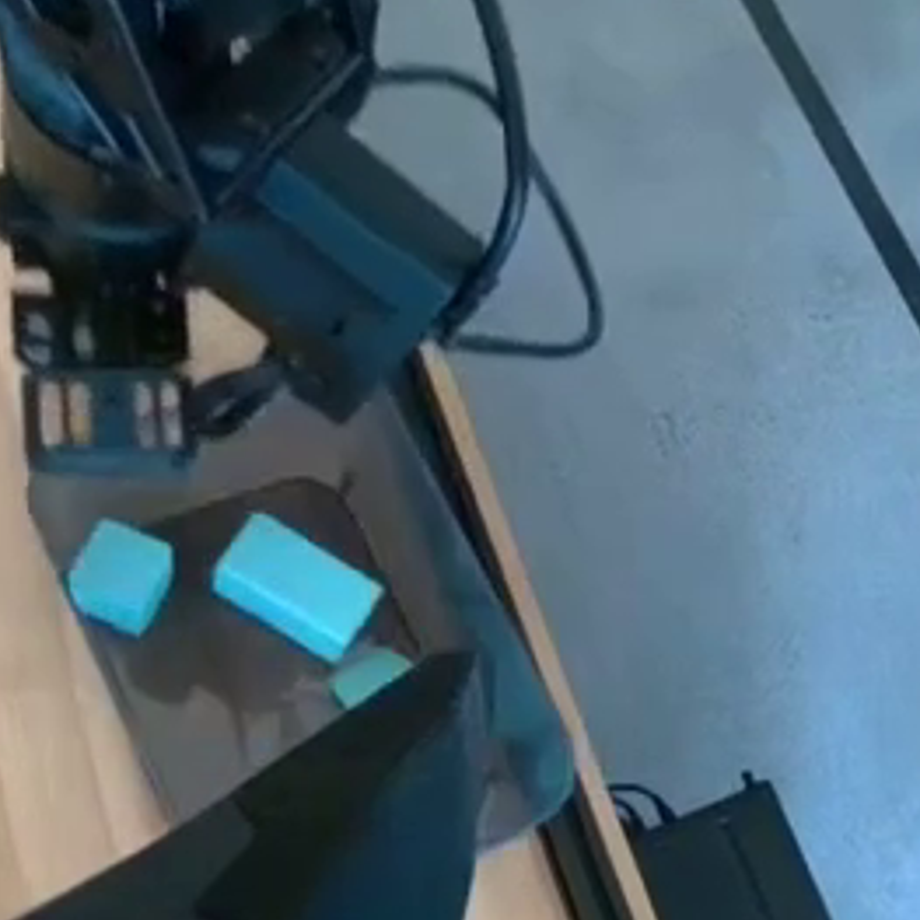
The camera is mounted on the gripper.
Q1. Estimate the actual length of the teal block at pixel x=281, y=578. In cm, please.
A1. 6.4 cm

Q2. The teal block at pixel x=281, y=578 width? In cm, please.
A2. 3.7 cm

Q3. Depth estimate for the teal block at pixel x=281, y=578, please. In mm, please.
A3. 461 mm

